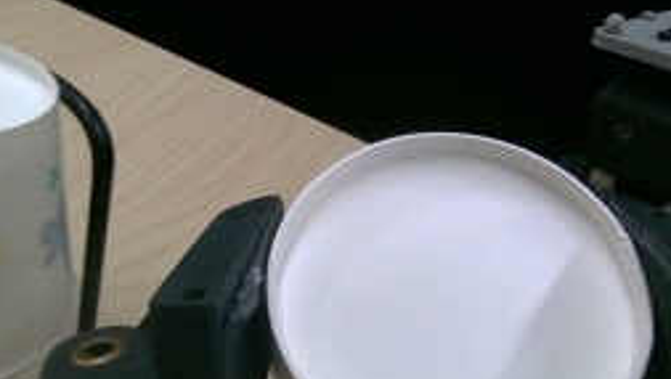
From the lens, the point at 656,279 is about 3.1 inches away.
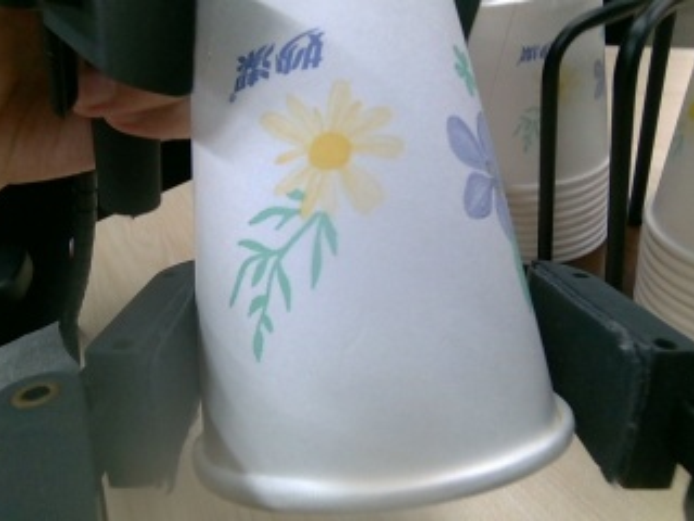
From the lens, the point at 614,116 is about 6.2 inches away.
